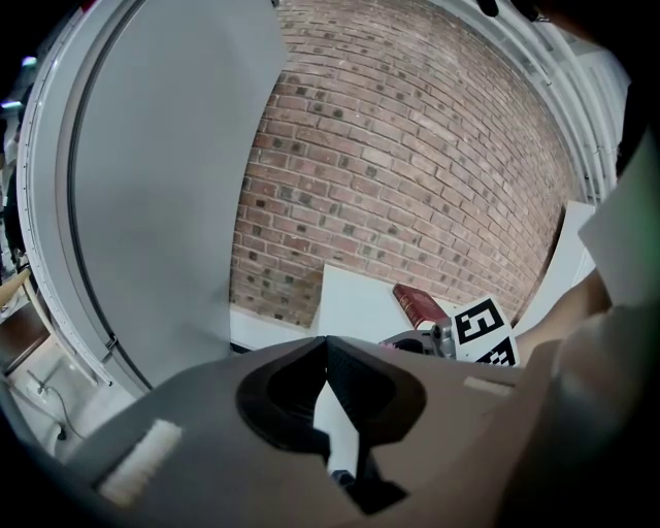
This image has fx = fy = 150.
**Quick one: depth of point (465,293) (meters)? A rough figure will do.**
0.73

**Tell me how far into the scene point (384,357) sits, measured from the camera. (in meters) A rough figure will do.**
0.06

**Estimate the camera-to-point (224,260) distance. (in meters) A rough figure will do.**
0.54

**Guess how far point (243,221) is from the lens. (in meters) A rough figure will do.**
0.60

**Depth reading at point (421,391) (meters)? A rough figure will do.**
0.04

